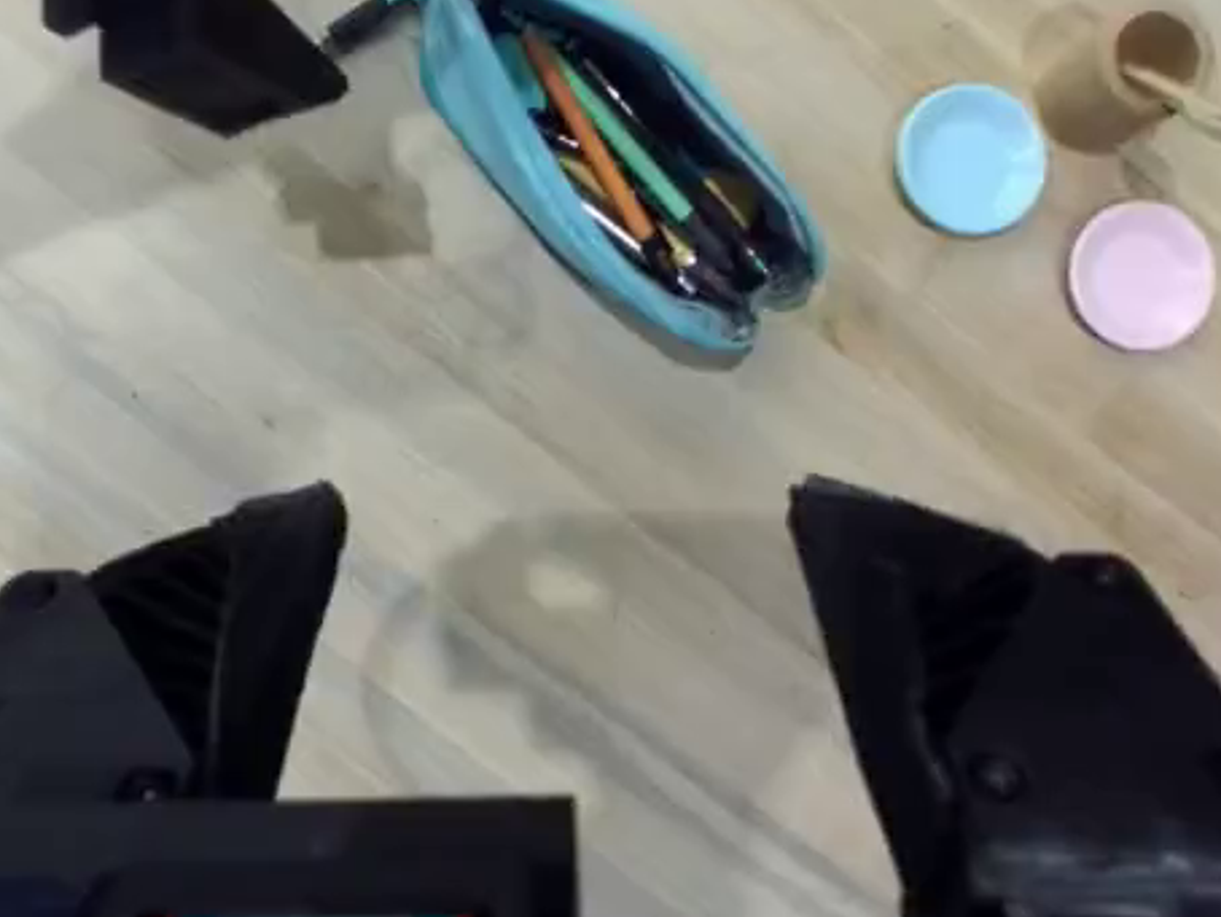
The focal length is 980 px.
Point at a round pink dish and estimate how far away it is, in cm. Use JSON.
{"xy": [1141, 270], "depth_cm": 52.2}
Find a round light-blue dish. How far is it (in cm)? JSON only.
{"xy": [972, 157], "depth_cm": 51.8}
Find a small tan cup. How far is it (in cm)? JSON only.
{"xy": [1114, 73], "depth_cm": 47.4}
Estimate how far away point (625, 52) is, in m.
0.441
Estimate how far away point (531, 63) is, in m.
0.475
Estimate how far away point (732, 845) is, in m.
0.507
